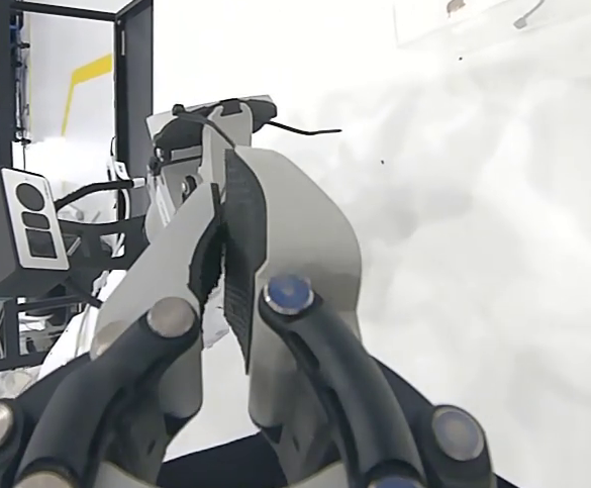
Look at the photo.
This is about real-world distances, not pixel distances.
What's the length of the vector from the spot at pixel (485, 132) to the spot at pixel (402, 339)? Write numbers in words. one hundred thirty-nine millimetres
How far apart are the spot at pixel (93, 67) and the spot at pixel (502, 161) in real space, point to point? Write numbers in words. two thousand eight hundred eighty-one millimetres
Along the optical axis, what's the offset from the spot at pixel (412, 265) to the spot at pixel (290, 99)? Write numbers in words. sixty-nine millimetres
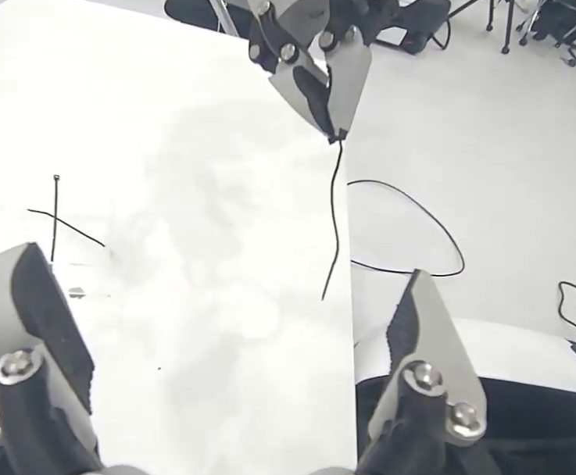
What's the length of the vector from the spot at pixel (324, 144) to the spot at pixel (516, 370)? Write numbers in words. five hundred fourteen millimetres
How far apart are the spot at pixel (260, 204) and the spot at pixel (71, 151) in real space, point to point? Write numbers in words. two hundred twenty millimetres
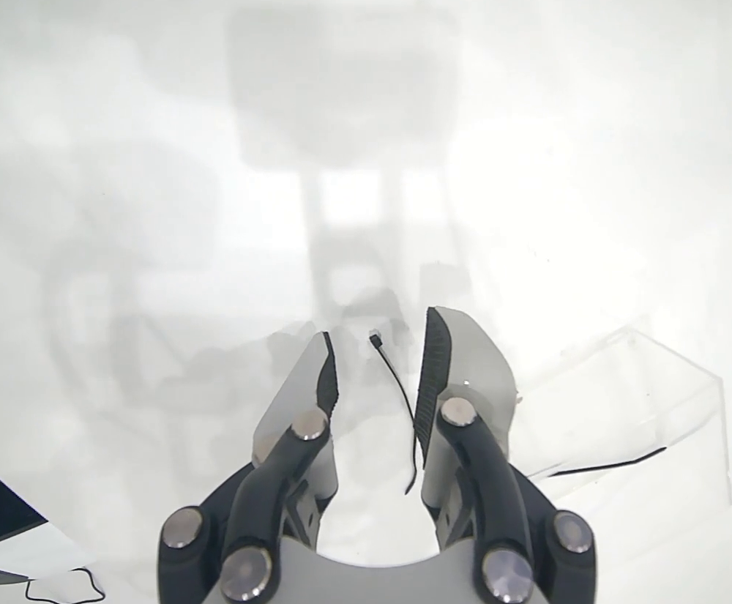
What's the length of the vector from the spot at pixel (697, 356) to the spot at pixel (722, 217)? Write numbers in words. seventy-two millimetres
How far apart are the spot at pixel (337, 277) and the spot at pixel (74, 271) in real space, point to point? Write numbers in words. ninety-one millimetres
